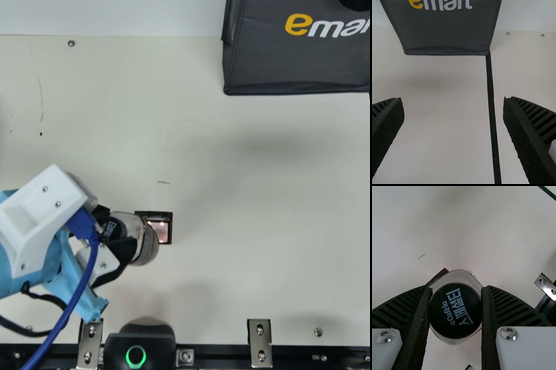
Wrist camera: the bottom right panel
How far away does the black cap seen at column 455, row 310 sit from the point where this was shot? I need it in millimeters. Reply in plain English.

The range from the camera to the black cap seen at column 455, row 310 is 109 millimeters.

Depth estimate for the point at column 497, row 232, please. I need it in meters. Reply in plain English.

The camera is separated from the point at column 497, row 232 by 0.39 meters.

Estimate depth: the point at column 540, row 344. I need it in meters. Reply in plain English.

In camera coordinates, the point at column 540, row 344 has a depth of 0.06 meters.

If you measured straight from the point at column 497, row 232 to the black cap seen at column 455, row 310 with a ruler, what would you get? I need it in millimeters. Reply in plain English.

The distance separating the point at column 497, row 232 and the black cap seen at column 455, row 310 is roughly 327 millimeters.

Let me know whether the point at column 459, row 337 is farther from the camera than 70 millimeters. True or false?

True

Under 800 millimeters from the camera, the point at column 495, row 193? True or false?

True

